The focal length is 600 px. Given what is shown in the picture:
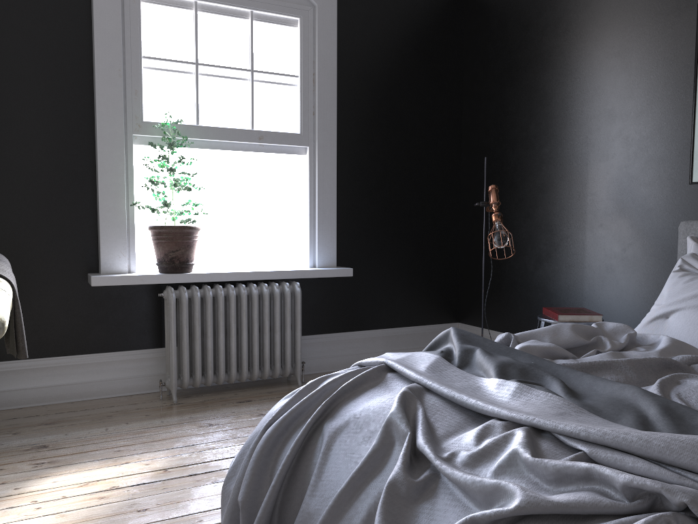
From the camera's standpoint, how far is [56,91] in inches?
164

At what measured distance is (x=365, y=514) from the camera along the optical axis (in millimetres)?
1769

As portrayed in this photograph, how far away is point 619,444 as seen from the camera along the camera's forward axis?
1.47 metres

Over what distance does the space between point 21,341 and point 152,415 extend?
4.01ft

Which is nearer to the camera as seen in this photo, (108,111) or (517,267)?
(108,111)

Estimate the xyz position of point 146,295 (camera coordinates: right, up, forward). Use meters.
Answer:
(-1.52, -0.16, 4.53)

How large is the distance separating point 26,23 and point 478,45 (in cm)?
366

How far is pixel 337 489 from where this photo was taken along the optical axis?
74.9 inches

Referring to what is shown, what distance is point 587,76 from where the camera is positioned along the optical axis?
4432mm

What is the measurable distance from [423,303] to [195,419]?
2.54 meters

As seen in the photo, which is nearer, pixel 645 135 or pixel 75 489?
pixel 75 489

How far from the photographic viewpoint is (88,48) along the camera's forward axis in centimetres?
423

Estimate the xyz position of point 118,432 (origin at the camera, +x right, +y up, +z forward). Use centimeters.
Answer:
(-140, -96, 369)

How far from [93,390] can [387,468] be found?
3.22m

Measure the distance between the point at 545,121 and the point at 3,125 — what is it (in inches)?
155

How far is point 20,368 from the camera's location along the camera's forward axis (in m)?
4.16

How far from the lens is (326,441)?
2.08 m

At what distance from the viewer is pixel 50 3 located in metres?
4.10

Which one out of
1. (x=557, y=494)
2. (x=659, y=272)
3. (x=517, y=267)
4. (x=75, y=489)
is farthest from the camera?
(x=517, y=267)

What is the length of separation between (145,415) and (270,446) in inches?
81.1

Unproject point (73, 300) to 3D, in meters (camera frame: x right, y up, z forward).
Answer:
(-1.96, -0.19, 4.30)

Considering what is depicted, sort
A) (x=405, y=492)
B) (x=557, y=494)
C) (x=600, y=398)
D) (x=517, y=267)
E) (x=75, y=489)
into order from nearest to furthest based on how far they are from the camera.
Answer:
(x=557, y=494) < (x=405, y=492) < (x=600, y=398) < (x=75, y=489) < (x=517, y=267)
